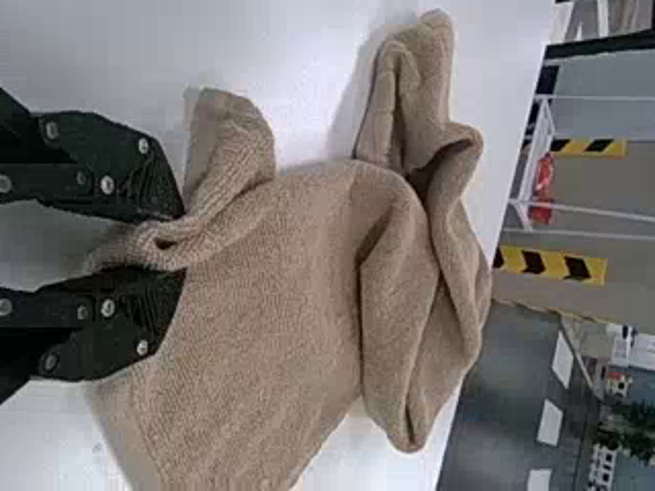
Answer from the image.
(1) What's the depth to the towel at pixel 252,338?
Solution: 26 cm.
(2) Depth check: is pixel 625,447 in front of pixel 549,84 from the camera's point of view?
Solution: No.
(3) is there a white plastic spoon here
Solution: No.
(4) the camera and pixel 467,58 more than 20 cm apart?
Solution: Yes.
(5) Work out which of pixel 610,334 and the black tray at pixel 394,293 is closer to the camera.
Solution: This photo doesn't show any black tray.
